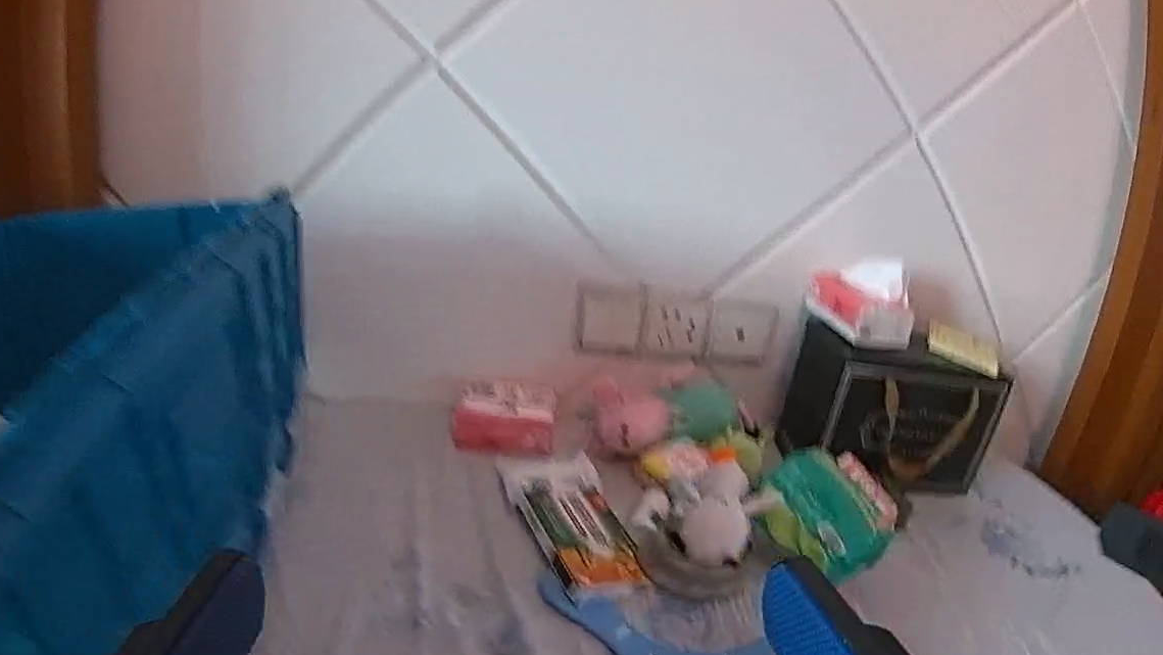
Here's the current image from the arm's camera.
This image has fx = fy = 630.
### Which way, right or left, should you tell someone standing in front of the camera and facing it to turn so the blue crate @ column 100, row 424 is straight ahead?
Right

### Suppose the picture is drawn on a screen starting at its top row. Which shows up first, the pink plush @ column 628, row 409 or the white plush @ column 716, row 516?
The pink plush

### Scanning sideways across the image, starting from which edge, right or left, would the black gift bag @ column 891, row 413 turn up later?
Left

